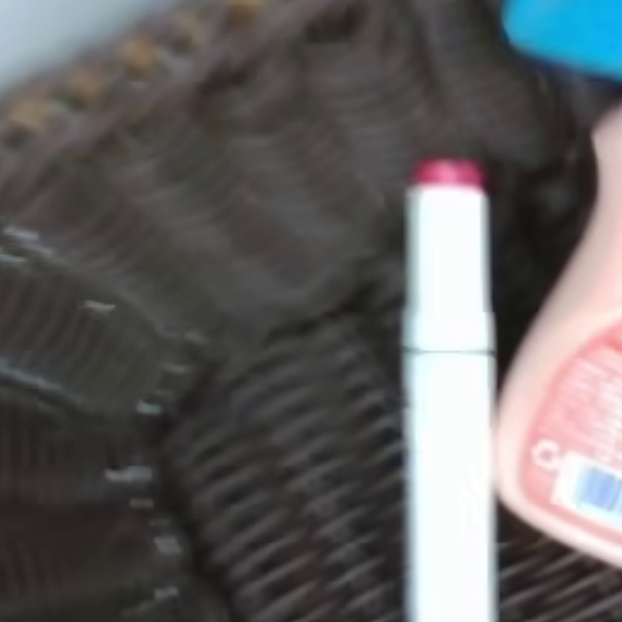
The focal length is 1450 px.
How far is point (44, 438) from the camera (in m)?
0.292
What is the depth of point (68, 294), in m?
0.284
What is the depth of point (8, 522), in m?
0.272
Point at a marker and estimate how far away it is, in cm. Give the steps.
Position in the image: (450, 467)
Opposite edges: (405, 507), (494, 506)
Span in pixels = sqrt((494 - 405)^2 + (507 - 506)^2) = 89 px
Real span: about 1.8 cm
Distance = focal length * real span / span in pixels = 1450 * 1.8 / 89 = 29.3 cm
